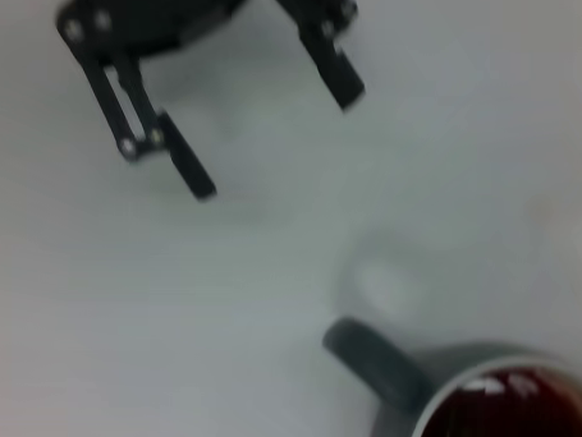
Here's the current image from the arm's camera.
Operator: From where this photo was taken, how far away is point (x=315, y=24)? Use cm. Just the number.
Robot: 28.5
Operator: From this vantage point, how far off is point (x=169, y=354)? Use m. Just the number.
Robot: 0.328
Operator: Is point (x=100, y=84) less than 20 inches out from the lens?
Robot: Yes.
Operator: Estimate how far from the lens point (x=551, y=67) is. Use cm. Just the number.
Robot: 34.8
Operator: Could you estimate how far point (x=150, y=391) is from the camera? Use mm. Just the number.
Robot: 325
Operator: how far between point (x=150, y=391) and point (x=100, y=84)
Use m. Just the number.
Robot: 0.130
